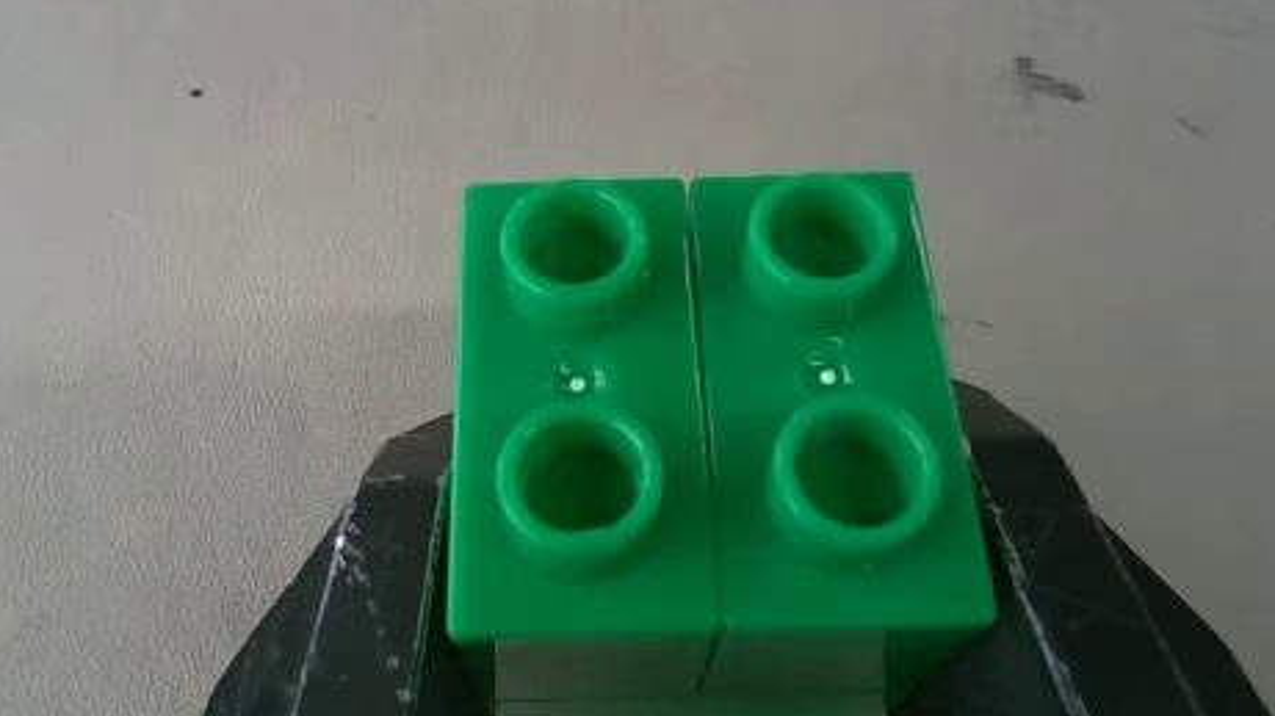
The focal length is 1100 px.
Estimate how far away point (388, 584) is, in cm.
7.2
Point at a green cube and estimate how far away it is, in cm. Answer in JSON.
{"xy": [612, 446], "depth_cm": 7.1}
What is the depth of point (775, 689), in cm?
7.6
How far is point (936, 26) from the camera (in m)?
0.122
